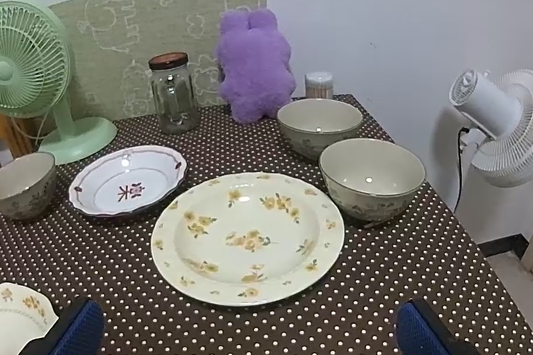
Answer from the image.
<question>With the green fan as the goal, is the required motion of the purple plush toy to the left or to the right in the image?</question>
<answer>left</answer>
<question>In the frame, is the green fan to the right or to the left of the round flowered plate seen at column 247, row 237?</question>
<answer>left</answer>
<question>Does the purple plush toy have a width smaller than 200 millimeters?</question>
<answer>yes</answer>
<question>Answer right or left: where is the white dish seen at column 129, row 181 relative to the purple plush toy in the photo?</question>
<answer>left</answer>
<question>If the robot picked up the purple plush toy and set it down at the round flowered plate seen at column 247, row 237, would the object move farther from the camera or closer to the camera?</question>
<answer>closer</answer>
